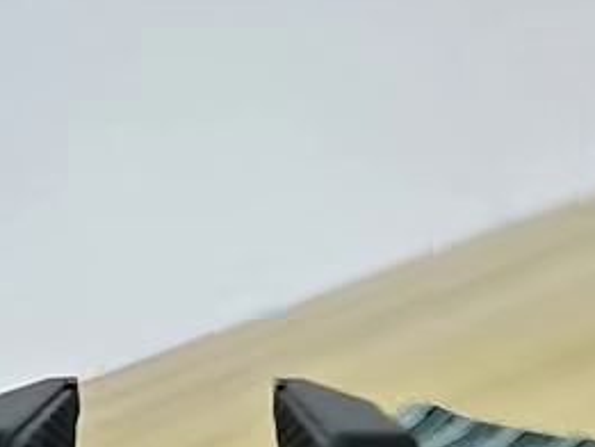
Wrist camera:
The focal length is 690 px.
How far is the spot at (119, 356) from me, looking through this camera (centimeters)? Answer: Looks like 70.9 centimeters.
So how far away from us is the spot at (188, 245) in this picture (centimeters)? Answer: Depth: 72.8 centimeters.
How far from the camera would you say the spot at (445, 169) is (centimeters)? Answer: Somewhere near 84.7 centimeters.
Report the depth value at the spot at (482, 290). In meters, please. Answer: Depth: 0.736 meters.
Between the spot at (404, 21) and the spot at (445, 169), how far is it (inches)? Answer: Around 6.6 inches, point to point.
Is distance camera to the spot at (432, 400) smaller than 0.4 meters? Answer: no
